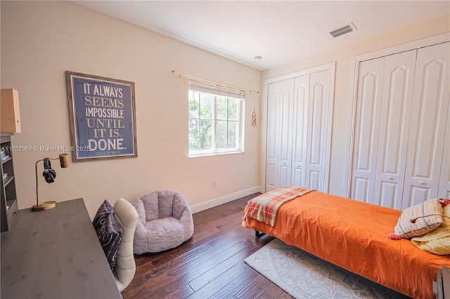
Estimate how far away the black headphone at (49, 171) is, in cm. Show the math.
Edges: (43, 159), (53, 182)
Real span across the view ≈ 20.7 cm
Span in the image = √((53 - 43)² + (182 - 159)²) = 25 px
Focal length ≈ 190 px
Distance = focal length × real span / span in the image = 190 × 20.7 / 25 = 157.3 cm
